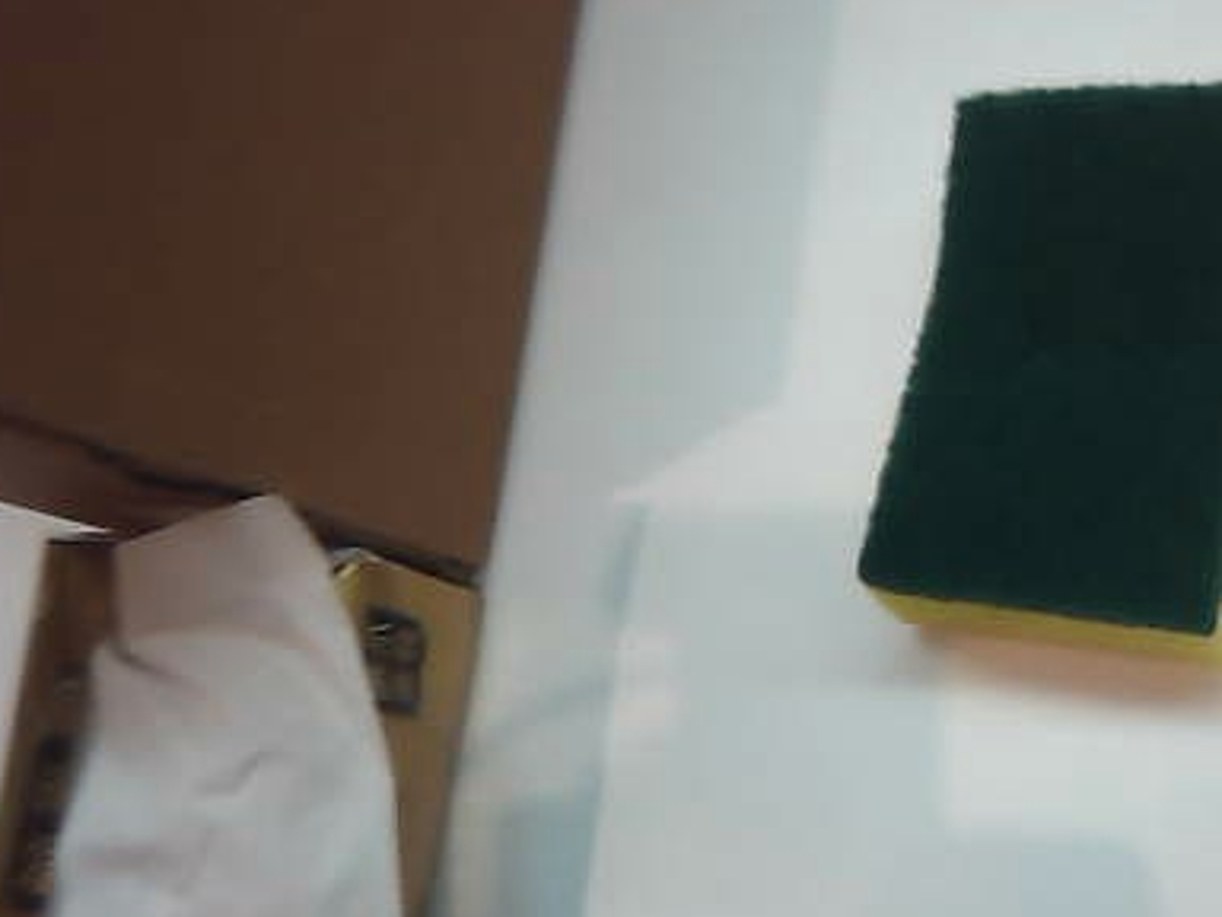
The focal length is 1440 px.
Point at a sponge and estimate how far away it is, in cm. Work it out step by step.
Position in the image: (1105, 364)
Edge pixels: (1048, 636), (1153, 83)
Span in the image = sqrt((1153 - 1048)**2 + (636 - 83)**2) = 563 px
True span ~ 10.5 cm
Distance = focal length * true span / span in the image = 1440 * 10.5 / 563 = 26.9 cm
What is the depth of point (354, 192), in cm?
31.8
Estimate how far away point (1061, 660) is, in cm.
28.8
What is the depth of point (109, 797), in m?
0.316
